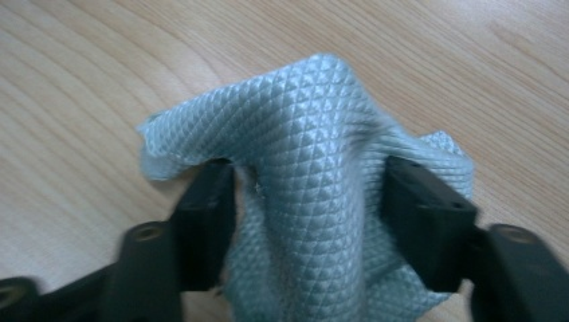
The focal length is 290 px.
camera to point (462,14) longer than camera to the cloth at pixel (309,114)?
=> yep
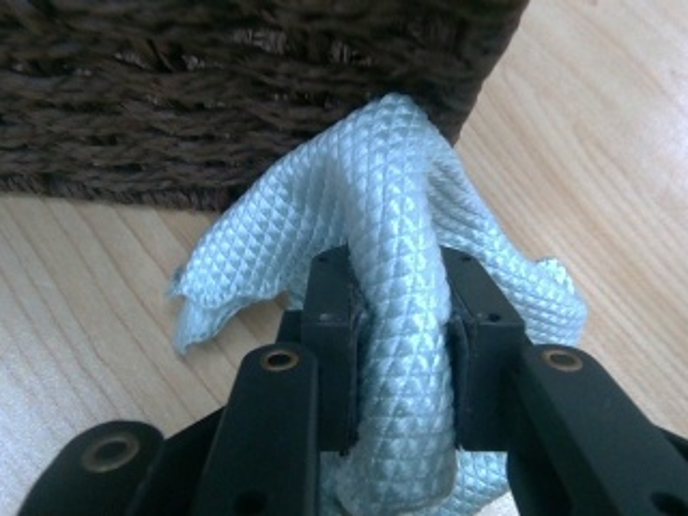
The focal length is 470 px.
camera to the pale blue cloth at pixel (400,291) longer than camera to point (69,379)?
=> nope
